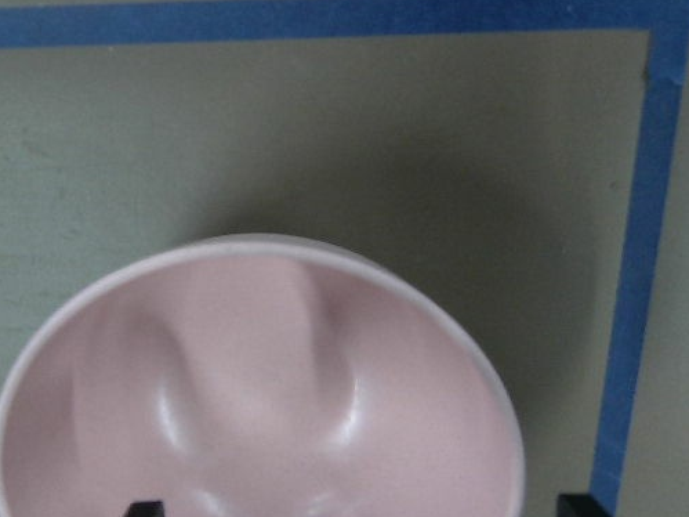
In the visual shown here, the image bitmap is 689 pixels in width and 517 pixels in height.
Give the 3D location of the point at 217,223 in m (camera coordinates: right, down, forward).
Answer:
(-0.036, -0.010, 0.183)

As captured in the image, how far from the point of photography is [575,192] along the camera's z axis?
0.603 feet

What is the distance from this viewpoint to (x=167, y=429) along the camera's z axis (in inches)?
7.47

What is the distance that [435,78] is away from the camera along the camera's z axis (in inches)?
6.83

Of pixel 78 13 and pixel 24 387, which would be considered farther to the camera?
pixel 78 13

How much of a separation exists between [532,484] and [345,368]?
0.252ft

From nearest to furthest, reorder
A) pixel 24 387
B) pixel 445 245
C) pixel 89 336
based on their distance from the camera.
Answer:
pixel 24 387, pixel 89 336, pixel 445 245

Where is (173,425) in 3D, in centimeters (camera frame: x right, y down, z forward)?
(-5.2, 5.1, 19.1)

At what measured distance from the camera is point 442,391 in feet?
0.55

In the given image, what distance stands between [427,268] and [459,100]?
48 millimetres

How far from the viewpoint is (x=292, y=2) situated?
167 mm

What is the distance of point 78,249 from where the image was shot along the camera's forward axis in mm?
184

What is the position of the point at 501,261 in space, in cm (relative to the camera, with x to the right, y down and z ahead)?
(4.5, 0.1, 18.9)

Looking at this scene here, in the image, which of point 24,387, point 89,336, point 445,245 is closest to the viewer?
point 24,387

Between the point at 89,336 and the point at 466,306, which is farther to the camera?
the point at 466,306

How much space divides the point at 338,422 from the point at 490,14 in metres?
0.12

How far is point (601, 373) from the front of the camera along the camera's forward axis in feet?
0.66

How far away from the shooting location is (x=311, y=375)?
0.19 metres

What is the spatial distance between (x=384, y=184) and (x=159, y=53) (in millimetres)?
70

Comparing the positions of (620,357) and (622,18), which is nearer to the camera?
(622,18)

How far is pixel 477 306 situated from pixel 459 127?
0.172 ft

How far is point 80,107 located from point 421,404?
0.12 metres

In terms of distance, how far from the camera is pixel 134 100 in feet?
0.56
